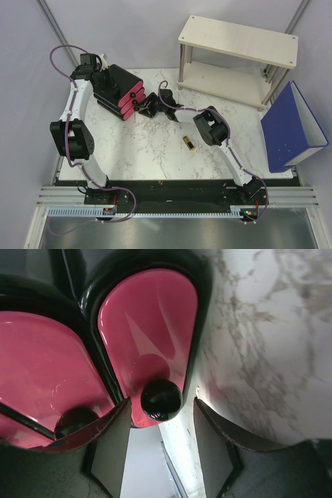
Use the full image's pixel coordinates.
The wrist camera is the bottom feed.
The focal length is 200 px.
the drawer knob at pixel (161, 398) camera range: 5.3 inches.
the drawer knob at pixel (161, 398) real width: 1.2 inches.
